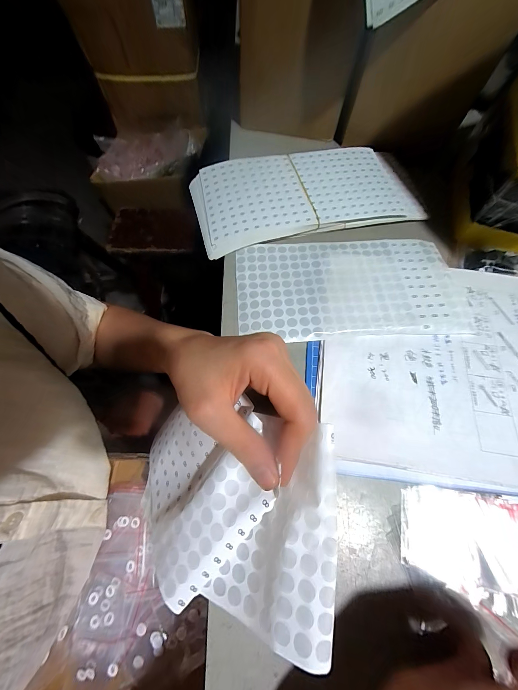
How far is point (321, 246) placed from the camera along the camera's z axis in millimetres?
286

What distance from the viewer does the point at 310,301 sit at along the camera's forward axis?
25.2cm

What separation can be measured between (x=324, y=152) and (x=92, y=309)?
36.0 cm

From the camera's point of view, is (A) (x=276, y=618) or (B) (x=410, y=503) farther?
(B) (x=410, y=503)

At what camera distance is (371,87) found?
0.965ft

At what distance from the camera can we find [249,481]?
174 millimetres

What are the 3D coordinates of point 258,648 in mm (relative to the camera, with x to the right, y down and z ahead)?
(0, 196, 162)

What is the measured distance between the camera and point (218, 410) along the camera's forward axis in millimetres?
155

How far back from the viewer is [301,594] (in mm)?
142

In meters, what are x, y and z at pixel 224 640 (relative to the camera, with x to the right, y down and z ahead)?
(-0.022, 0.192, 0.164)

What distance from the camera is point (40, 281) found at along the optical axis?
263 millimetres

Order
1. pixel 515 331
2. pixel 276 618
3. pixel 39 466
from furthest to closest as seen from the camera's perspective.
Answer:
pixel 515 331 > pixel 39 466 > pixel 276 618

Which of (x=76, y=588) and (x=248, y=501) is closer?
(x=248, y=501)

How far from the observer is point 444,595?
17.3 cm

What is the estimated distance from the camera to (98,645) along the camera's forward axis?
259mm

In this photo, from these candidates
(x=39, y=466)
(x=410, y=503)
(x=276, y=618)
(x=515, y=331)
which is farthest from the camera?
(x=515, y=331)

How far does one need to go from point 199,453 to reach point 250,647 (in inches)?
4.87

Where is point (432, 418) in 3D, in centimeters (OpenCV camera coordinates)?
(14.7, 6.3, 21.4)

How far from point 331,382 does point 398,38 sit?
1.124ft

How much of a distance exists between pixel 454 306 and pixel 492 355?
0.06 m

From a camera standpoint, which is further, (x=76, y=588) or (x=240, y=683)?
(x=76, y=588)

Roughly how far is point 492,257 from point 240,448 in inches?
13.03

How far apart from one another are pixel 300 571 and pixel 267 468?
2.29 inches
